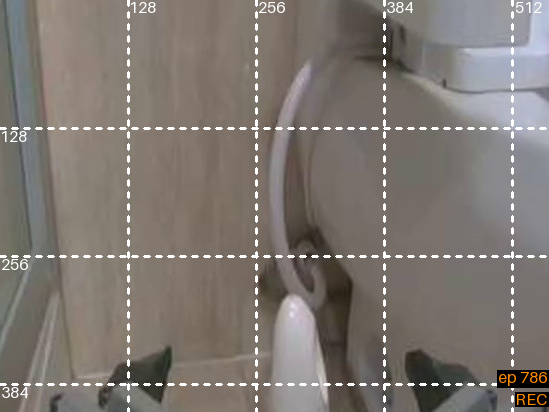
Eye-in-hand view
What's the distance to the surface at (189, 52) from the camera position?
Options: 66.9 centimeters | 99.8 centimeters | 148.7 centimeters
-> 66.9 centimeters
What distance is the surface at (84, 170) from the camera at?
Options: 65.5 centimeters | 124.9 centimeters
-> 65.5 centimeters
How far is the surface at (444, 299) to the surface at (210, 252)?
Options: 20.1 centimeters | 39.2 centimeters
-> 39.2 centimeters
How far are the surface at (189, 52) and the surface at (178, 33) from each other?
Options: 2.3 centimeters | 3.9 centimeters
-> 2.3 centimeters
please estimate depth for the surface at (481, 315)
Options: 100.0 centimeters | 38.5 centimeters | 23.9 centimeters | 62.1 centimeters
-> 38.5 centimeters
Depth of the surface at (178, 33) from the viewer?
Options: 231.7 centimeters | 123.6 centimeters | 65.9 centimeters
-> 65.9 centimeters
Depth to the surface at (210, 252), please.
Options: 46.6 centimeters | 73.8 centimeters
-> 73.8 centimeters
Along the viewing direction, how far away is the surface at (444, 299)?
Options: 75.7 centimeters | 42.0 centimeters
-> 42.0 centimeters
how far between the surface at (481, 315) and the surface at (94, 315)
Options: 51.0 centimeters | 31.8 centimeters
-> 51.0 centimeters
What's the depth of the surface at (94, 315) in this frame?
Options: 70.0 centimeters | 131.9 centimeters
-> 70.0 centimeters
